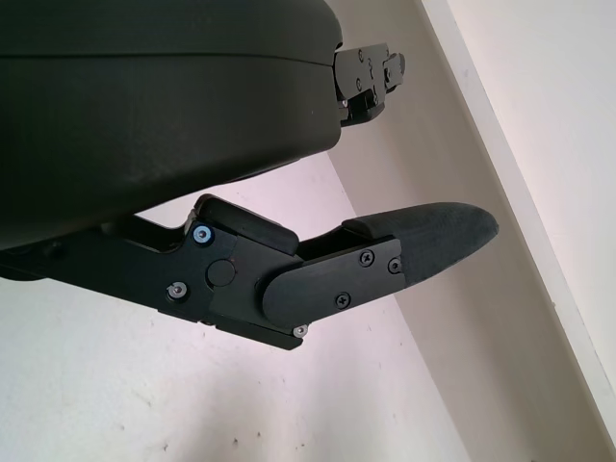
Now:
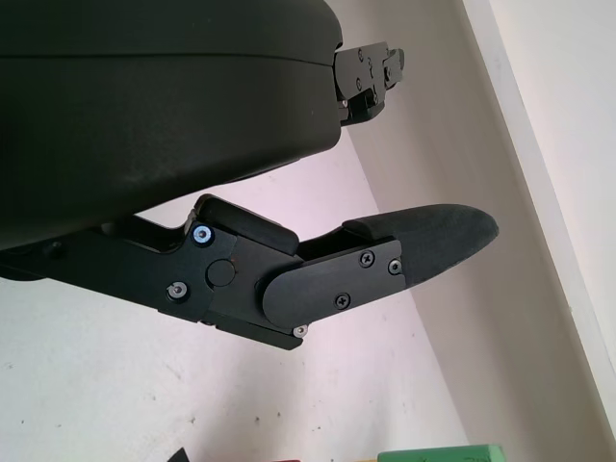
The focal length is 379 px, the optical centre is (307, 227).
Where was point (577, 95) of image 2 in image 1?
[544, 98]
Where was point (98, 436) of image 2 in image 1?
out of view
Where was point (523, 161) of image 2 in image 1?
[497, 164]
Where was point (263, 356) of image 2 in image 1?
[240, 376]
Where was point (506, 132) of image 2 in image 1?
[479, 137]
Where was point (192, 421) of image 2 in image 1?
[164, 448]
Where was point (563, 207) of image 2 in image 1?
[540, 207]
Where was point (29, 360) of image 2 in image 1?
out of view
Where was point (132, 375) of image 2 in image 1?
[98, 406]
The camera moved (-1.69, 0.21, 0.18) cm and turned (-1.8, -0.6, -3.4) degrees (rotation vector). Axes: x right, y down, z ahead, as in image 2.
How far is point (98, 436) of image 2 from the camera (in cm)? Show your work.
Same point in image 1: out of view, so can't triangulate
Estimated depth ≈ 14.9 cm
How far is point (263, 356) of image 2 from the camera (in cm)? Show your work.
Same point in image 1: (240, 376)
Lens distortion: small
Corrected for the turn = (240, 376) rotated by (1.8, 0.6, 3.4) degrees = (237, 358)
Parallax in x = 237 - 263 = -26 px
Pixels from centre = 237 - 307 = -70 px
Depth = (focal length × move right - pixels from centre × move ahead) / parallax = (379 × (-1.69) - (-70) × 0.18) / (-26) = (-640.51 - (-12.6)) / (-26) = -627.91 / (-26) = 24.2 cm
